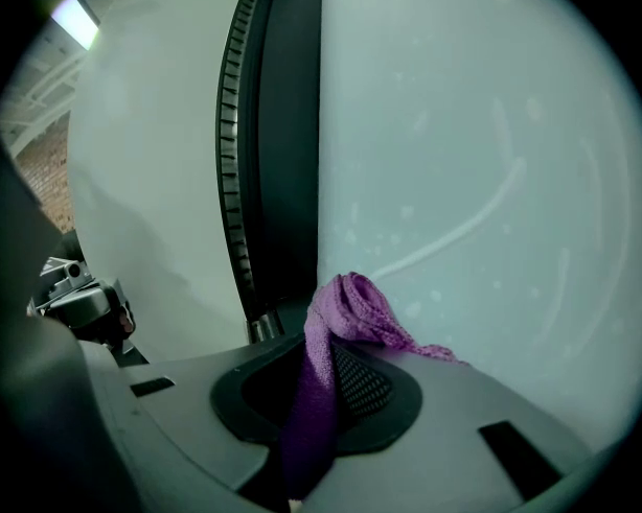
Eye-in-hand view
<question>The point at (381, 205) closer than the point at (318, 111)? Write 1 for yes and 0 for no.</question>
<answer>1</answer>
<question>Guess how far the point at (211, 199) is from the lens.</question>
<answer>0.19 m.</answer>
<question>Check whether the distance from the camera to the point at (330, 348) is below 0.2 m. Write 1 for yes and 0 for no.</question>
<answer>1</answer>
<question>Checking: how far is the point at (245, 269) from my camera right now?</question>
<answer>0.15 m.</answer>
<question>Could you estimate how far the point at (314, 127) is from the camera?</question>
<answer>0.13 m.</answer>
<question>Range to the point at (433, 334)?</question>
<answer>0.07 m.</answer>
